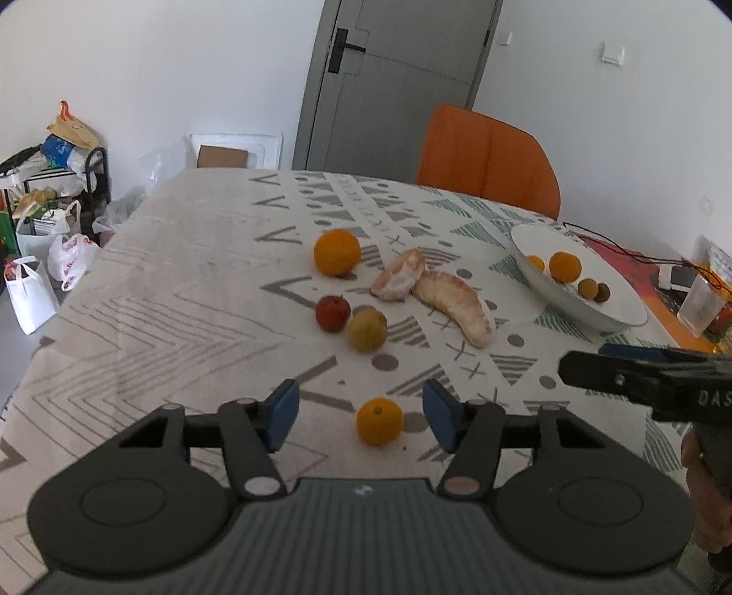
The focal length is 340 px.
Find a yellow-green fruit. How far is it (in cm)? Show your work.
Pixel: (366, 329)
Opposite edges: (366, 305), (366, 354)
Size in pixels = 354 − 305 = 49 px
Physical size ≈ 3.2 cm
Depth = focal length × physical size / size in pixels = 340 × 3.2 / 49 = 22.2 cm
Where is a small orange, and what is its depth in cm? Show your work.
Pixel: (380, 421)
Opposite edges: (355, 422), (404, 422)
Size in pixels = 404 − 355 = 49 px
Physical size ≈ 2.5 cm
Depth = focal length × physical size / size in pixels = 340 × 2.5 / 49 = 17.3 cm
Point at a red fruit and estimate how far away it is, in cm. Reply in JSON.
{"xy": [332, 313], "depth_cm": 22.4}
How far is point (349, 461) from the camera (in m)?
0.159
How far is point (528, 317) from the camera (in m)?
0.300
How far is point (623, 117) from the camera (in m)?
0.758
